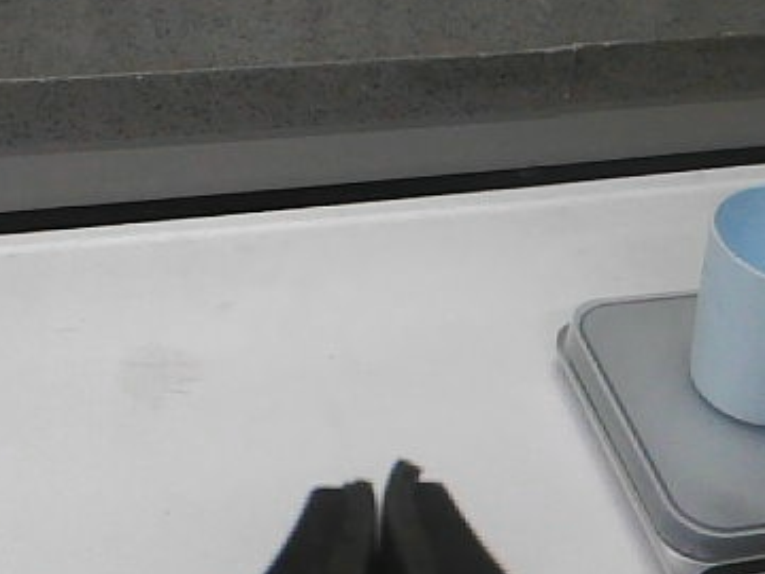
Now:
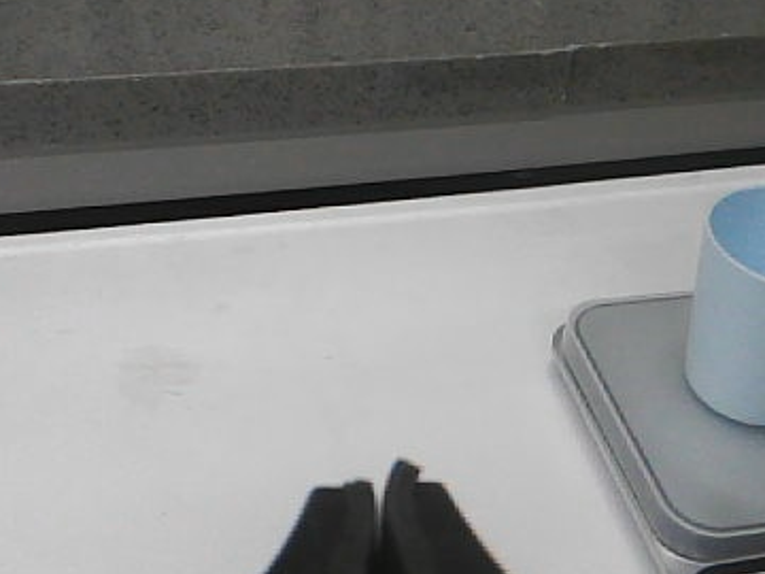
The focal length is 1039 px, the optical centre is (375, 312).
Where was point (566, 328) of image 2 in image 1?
[570, 327]
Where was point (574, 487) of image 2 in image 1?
[578, 487]
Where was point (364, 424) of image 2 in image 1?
[367, 423]
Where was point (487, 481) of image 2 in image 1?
[491, 480]
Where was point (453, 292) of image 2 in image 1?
[457, 291]
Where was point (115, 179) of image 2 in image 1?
[118, 177]
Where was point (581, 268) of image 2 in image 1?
[584, 268]
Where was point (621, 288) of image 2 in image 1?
[625, 287]
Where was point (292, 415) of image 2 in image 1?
[295, 414]
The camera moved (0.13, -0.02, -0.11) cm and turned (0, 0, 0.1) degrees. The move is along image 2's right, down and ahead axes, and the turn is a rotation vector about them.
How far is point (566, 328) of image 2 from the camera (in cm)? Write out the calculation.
Match in image 1: (570, 327)
Lens distortion: small
With the camera's turn undone = (570, 327) rotated by (0, 0, -0.1) degrees = (570, 327)
Shift in x = 570 - 566 = 4 px, too small to triangulate
Depth: about 50.5 cm
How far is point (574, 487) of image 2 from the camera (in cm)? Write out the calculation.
Match in image 1: (578, 487)
Lens distortion: small
With the camera's turn undone = (578, 487) rotated by (0, 0, -0.1) degrees = (578, 487)
Shift in x = 578 - 574 = 4 px, too small to triangulate
Depth: about 46.8 cm
